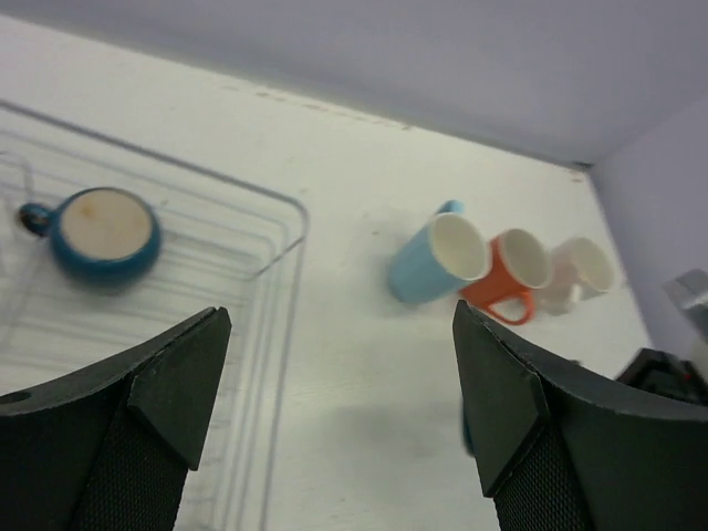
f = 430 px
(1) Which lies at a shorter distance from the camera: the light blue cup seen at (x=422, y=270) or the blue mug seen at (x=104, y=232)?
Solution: blue mug
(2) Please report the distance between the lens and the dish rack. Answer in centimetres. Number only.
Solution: 47.6
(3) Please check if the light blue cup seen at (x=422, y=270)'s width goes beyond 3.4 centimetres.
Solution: yes
